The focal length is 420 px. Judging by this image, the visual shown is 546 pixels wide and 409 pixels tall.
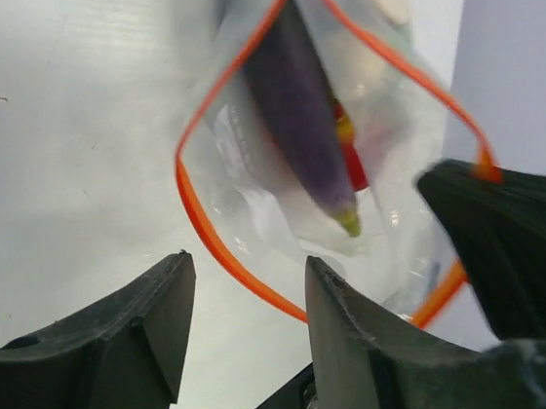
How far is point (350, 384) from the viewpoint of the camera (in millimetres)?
69

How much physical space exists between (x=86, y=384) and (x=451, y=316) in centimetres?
82.2

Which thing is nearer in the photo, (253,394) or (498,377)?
(498,377)

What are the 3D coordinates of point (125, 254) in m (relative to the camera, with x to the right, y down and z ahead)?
(-0.091, 0.031, 0.257)

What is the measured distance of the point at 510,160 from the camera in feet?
2.118

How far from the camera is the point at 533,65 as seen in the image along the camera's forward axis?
1.945ft

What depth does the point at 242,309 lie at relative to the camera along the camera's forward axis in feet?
1.177

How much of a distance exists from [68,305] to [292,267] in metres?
0.215

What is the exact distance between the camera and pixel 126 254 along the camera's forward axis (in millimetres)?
258

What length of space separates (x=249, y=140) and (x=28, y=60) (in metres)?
0.156

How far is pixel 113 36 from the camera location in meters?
0.224

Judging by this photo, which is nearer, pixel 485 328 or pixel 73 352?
pixel 73 352

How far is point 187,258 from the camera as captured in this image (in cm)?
13.9

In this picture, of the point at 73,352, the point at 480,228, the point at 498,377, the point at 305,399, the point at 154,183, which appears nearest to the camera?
the point at 498,377

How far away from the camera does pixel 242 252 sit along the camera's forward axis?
0.342m

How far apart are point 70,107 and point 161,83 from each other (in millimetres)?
58

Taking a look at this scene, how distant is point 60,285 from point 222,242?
0.112 meters

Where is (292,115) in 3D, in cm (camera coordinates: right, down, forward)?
(1.2, -5.9, 28.4)

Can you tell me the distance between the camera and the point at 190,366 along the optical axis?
0.324m

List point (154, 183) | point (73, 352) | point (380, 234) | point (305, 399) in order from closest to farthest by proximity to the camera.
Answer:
1. point (73, 352)
2. point (154, 183)
3. point (305, 399)
4. point (380, 234)

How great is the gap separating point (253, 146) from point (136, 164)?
10.1 cm

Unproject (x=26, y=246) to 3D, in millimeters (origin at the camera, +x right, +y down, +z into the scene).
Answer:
(-126, 22, 211)
